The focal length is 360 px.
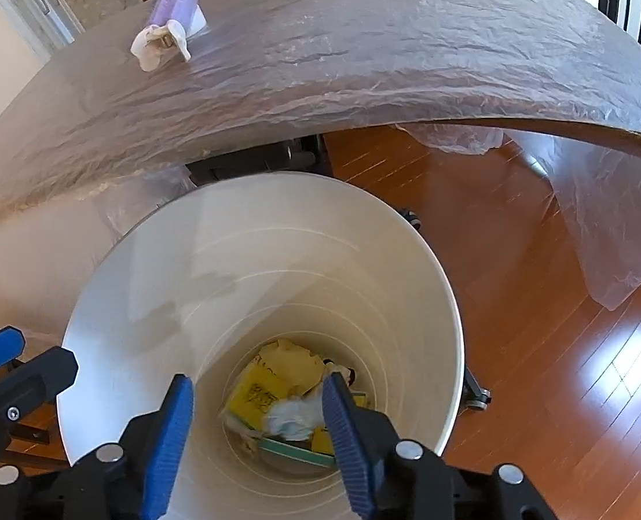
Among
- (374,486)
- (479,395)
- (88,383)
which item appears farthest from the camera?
(479,395)

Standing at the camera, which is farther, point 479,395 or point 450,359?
point 479,395

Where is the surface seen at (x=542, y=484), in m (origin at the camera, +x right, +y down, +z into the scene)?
(0.638, 0.562, 0.689)

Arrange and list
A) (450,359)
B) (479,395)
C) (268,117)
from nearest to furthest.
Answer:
(268,117) → (450,359) → (479,395)

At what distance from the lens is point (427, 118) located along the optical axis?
0.130m

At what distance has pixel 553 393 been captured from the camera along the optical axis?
0.811 metres

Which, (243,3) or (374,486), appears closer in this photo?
(374,486)

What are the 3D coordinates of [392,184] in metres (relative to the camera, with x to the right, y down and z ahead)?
(0.263, -0.272, 1.249)

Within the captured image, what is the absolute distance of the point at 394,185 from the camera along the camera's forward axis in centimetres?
124.3

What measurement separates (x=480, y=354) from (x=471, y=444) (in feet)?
0.809

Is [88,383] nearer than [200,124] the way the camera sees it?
No

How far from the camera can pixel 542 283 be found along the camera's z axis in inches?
38.52

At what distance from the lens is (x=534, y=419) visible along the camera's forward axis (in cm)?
78.7

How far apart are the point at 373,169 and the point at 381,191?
11.2 centimetres

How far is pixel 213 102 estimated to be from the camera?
15.3cm

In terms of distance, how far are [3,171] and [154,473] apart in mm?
271

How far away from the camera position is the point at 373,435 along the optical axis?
3.33 inches

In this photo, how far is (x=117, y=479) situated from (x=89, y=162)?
0.161 metres

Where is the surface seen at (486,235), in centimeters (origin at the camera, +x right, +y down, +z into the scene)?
(55.1, -9.3, 109.2)

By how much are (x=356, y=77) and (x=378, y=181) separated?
1.154 m

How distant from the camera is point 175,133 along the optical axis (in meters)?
0.149

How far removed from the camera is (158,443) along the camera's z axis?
71 mm

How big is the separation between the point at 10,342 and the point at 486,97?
0.679ft
